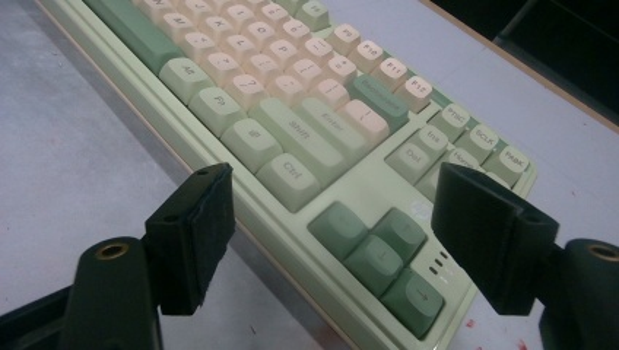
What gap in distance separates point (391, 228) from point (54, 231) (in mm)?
127

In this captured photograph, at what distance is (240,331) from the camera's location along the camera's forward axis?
115 millimetres

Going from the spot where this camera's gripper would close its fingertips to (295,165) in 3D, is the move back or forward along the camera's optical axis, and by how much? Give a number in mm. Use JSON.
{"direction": "forward", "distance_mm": 20}

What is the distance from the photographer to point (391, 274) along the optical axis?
115 millimetres

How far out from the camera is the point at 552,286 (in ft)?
0.21

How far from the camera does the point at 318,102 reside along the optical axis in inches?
6.26

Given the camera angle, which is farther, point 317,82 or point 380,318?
point 317,82

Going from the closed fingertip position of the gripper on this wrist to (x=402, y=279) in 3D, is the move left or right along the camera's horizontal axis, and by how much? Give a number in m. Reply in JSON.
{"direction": "right", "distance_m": 0.026}

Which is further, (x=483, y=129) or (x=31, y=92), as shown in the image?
(x=483, y=129)

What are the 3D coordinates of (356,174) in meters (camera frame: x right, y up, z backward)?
(0.022, 0.000, -0.147)

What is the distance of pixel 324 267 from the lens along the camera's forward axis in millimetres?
117

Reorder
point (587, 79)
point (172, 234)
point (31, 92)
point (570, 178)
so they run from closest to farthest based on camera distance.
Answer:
point (172, 234) → point (31, 92) → point (570, 178) → point (587, 79)

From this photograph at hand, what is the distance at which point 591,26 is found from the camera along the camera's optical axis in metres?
1.21

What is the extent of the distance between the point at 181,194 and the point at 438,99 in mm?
174

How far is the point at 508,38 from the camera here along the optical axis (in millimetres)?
1384

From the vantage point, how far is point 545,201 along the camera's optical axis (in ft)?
0.74

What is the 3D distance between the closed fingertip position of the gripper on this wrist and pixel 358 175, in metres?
0.04

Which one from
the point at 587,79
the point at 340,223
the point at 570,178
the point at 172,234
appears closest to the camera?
the point at 172,234

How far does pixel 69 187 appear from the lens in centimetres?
12.7

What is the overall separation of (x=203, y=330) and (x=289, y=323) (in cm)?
3.2

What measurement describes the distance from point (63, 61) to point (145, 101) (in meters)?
0.06

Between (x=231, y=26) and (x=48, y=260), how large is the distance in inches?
5.50

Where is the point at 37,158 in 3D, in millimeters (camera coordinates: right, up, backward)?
(-112, 7, -130)

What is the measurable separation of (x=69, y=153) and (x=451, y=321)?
17.0cm

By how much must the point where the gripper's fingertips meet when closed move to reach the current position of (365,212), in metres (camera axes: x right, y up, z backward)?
(0.016, -0.009, -0.024)

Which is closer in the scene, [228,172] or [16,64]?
[228,172]

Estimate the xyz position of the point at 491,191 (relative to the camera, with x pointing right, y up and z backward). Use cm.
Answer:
(4.4, -0.4, -7.7)
